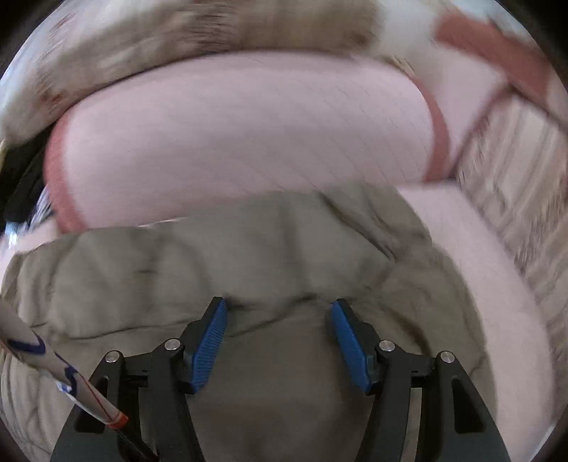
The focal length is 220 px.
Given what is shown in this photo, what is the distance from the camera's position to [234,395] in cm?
9.4

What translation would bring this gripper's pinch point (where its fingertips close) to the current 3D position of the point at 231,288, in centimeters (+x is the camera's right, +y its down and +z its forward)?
(-3.3, -0.8, 0.8)

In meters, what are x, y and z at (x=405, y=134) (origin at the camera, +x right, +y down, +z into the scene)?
(0.217, -0.192, 0.299)

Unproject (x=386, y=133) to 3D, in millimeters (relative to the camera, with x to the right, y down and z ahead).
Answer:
(173, -181, 292)

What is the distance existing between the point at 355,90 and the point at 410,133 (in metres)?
0.130

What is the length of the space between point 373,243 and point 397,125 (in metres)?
0.272

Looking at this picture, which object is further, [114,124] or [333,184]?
[333,184]

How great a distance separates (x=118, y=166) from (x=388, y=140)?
41.5 cm

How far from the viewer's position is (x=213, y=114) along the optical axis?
0.765 feet

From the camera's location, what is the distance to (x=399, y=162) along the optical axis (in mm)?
330

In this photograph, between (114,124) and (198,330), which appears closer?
(198,330)

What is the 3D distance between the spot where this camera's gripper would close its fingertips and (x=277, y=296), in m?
0.009

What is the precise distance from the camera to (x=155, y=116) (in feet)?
0.705

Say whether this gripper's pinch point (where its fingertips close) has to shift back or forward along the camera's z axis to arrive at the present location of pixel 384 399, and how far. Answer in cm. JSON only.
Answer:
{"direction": "back", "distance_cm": 8.0}

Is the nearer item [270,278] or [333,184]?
[270,278]

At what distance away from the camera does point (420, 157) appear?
332mm

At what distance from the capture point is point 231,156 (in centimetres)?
26.7

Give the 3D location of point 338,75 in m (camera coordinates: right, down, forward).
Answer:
(0.088, -0.258, 0.251)

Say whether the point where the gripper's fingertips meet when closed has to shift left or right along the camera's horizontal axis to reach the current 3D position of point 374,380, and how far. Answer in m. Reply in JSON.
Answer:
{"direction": "right", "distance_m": 0.033}

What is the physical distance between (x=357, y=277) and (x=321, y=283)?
0.086ft

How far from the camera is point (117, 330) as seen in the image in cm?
11.6

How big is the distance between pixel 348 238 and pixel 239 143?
0.194m

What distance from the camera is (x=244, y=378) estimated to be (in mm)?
102

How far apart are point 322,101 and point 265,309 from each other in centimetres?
27.7

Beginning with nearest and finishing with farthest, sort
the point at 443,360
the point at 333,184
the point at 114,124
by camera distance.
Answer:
1. the point at 443,360
2. the point at 114,124
3. the point at 333,184

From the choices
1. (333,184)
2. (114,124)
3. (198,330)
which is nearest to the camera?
(198,330)

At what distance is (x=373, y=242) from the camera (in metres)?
0.154
